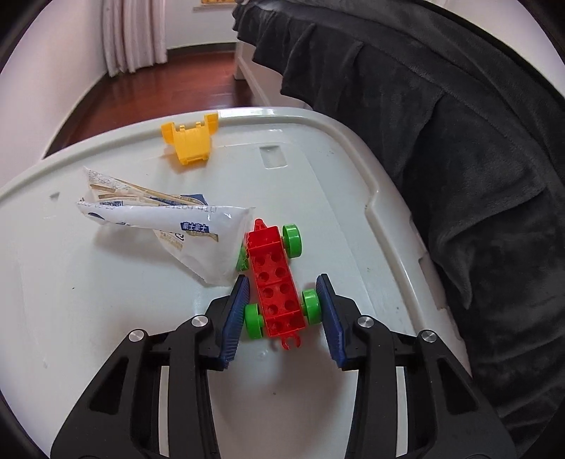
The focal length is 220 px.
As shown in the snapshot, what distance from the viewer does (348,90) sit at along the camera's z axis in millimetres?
215

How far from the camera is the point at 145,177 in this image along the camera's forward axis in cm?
15.3

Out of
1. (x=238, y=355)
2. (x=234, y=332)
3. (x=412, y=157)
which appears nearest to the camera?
(x=234, y=332)

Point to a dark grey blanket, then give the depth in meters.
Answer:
(441,159), 0.140 meters

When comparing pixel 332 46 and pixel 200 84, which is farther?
pixel 200 84

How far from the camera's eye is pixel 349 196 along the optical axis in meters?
0.180

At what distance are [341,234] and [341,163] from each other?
80 mm

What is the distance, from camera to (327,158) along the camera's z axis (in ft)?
0.655

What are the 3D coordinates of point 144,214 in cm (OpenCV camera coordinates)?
(-6.9, -0.7, 9.1)

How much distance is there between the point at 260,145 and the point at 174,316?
15.9 cm

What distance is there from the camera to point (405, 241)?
0.159 meters

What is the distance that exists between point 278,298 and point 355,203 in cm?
10.9

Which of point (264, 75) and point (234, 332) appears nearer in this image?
point (234, 332)

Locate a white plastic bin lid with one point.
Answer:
[88,300]

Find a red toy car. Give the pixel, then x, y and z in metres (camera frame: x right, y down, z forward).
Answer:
[275, 282], at (-0.004, 0.029, 0.114)

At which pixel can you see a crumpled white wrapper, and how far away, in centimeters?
(170, 222), 9.4 centimeters

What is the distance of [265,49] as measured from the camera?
0.378 metres

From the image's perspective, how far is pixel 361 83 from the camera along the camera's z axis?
0.196m

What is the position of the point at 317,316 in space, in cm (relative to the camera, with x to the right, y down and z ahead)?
(1.7, 4.6, 10.5)

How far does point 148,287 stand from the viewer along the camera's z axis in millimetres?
115

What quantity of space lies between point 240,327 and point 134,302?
0.076 metres
